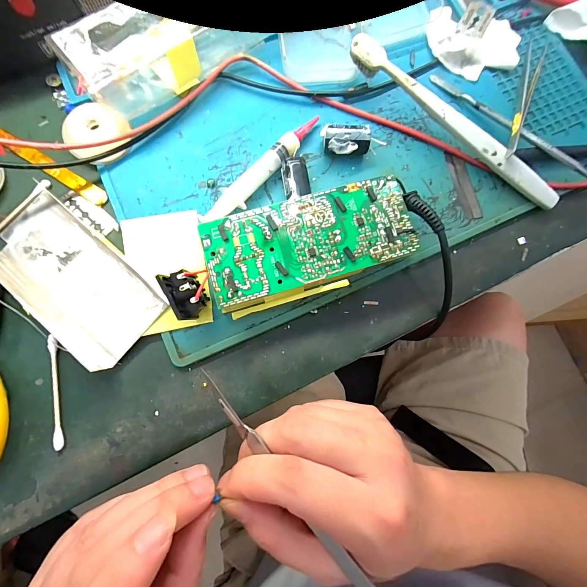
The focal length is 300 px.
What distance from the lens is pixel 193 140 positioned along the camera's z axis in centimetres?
22.1

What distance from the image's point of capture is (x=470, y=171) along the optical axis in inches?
8.84

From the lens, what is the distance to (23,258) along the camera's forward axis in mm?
202

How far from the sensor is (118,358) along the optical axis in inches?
7.61

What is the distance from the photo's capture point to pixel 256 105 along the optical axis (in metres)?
0.228

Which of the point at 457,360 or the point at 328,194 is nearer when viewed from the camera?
the point at 328,194

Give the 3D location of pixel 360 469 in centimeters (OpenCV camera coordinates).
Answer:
(3.1, 8.1, 13.8)

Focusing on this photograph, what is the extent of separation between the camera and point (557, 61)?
0.797 feet

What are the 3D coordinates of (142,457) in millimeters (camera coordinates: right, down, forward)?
(-96, 104, 188)

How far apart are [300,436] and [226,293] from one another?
0.296 ft

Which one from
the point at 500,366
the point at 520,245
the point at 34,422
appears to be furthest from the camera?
the point at 500,366

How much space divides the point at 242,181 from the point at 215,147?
0.041 m

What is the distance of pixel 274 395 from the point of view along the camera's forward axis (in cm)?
19.7

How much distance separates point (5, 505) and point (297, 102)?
331 mm

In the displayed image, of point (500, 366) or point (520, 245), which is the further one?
point (500, 366)

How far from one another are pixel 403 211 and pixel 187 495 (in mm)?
198

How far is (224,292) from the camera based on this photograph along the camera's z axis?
18.2cm

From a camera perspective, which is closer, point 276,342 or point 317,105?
point 276,342

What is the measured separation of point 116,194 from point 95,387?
13.2cm

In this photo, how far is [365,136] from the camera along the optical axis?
0.208 meters

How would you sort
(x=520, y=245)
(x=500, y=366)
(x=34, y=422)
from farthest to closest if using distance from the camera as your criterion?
1. (x=500, y=366)
2. (x=520, y=245)
3. (x=34, y=422)

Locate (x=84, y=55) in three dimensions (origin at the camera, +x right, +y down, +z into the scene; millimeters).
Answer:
(-128, -146, 183)

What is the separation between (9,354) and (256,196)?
0.636 ft
